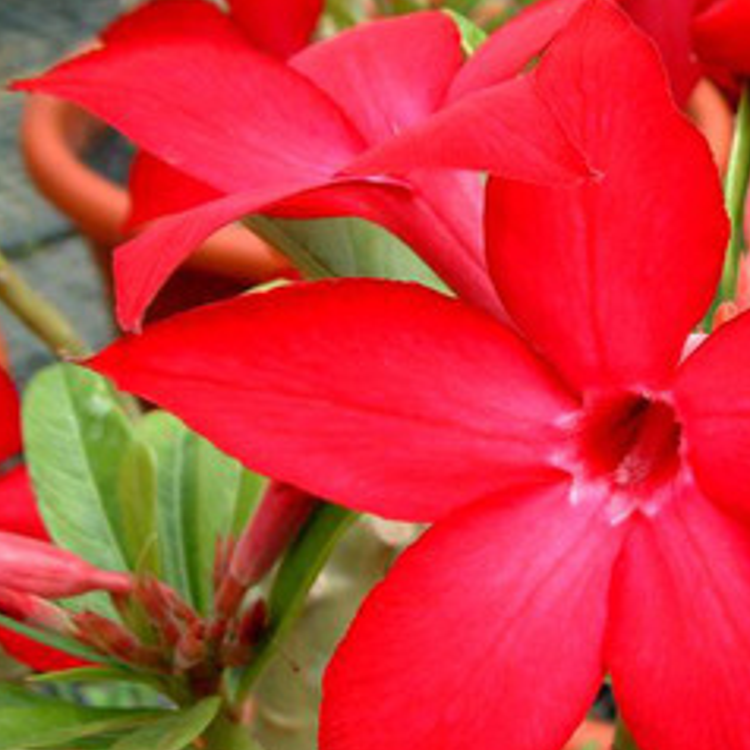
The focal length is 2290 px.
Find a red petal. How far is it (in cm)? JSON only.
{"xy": [357, 395], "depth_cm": 15.9}
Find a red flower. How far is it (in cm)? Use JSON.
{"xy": [616, 490], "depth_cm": 17.0}
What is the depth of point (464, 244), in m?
0.173
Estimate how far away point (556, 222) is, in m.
0.162
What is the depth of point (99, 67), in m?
0.174
